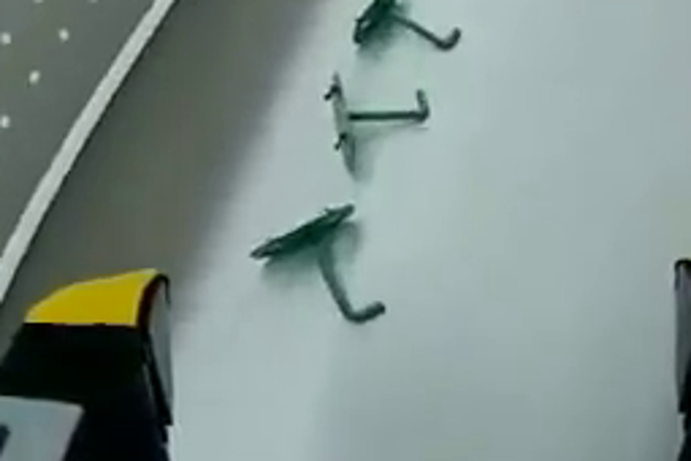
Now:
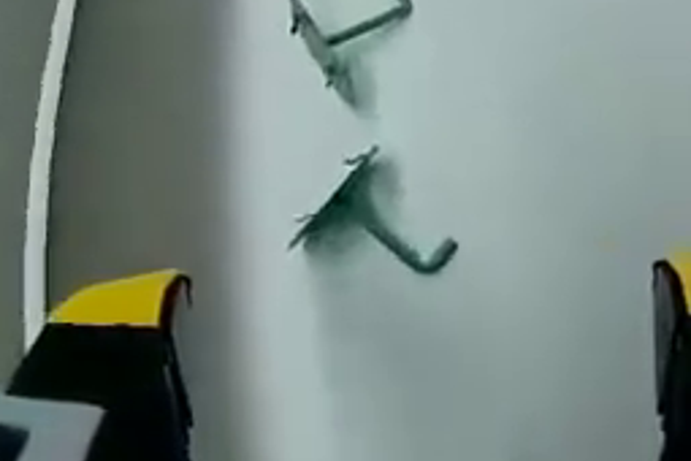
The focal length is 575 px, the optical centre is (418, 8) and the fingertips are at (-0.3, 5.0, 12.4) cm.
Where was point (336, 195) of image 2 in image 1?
[305, 229]
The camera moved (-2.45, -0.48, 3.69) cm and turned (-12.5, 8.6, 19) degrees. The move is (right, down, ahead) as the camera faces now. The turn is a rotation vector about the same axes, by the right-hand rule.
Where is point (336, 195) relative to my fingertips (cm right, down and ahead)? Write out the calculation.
In image 1: (305, 229)
Lens distortion: too large to triangulate
Estimated depth ~ 18.4 cm
Right of the camera ~ -2.8 cm
Down from the camera ~ 6.3 cm
Offset = (right, down, depth) - fingertips = (-2.8, 6.3, 18.4) - (-0.3, 5.0, 12.4) = (-2.5, 1.3, 6.0) cm
Is that point where the fingertips would close? no
